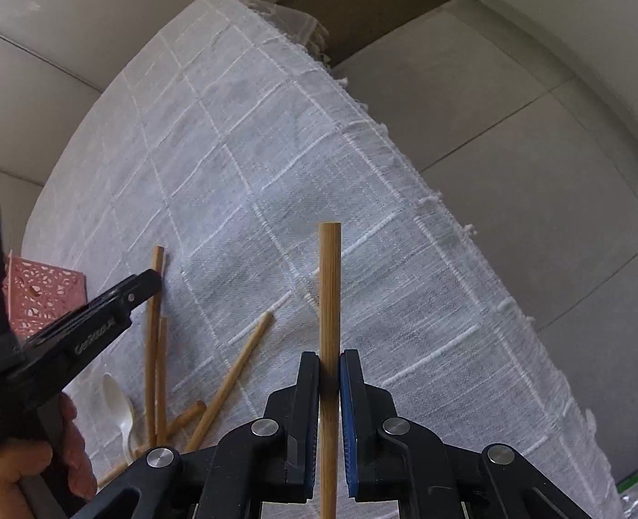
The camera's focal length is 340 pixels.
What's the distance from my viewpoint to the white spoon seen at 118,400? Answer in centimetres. 23.1 cm
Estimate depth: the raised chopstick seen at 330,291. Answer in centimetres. 9.3 cm
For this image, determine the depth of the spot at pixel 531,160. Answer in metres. 0.418 m
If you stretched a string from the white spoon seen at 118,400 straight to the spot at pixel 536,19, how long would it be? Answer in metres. 0.725 m
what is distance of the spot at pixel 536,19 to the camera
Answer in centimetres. 35.2 cm
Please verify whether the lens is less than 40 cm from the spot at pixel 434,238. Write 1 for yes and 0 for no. 1
